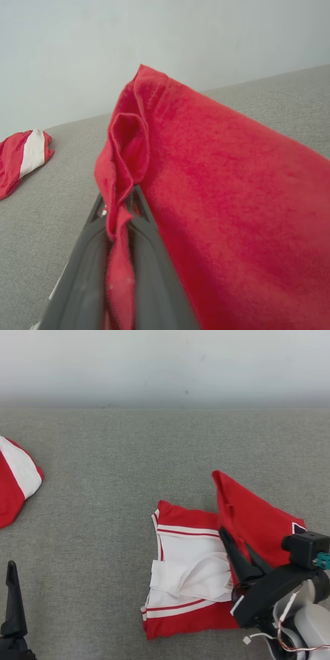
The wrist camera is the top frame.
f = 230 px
Query: In terms of distance to the camera, which is greater: the spot at (61, 227) or the spot at (53, 142)?
Result: spot at (53, 142)
Query: For this image, determine the depth of the spot at (306, 25). Report lengths in centimeters. Leave out the unit.
Result: 43.2
Query: What's the camera's distance to the spot at (39, 28) (centimeters)? Leave out the unit.
Result: 55.2
Query: From where the camera sits, does the spot at (96, 45) lie nearer than the spot at (43, 256)? Write 1 for yes and 0 for no.
Result: 0
Query: Determine whether the spot at (50, 219) is positioned at a distance of less than 40 cm from the camera. Write 1 for yes and 0 for no.
Result: 1
